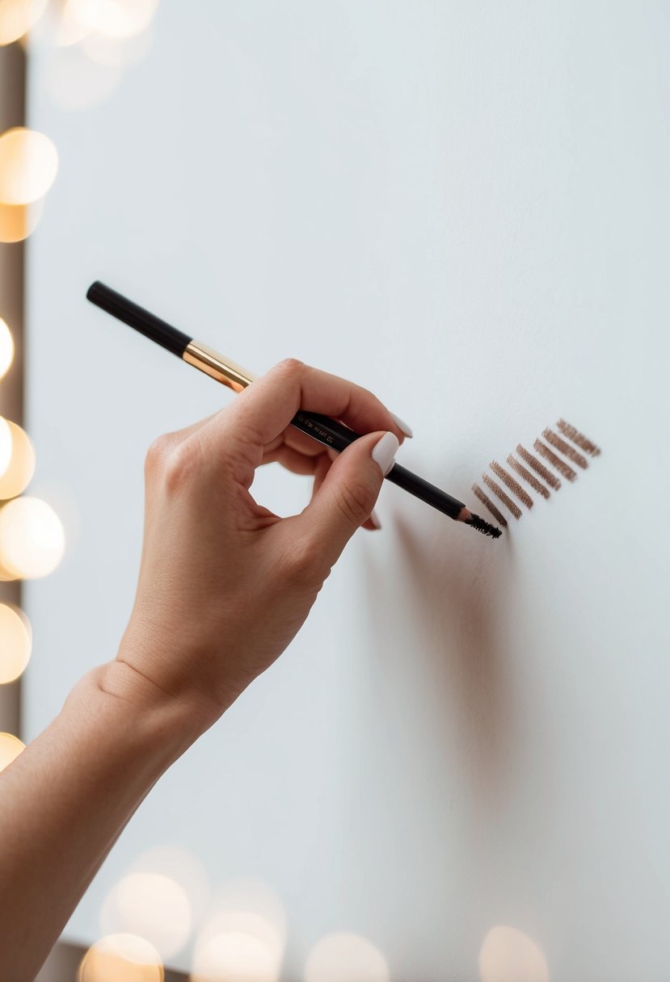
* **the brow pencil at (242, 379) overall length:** 16.5 cm.
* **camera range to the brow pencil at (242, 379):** 37.7 cm.
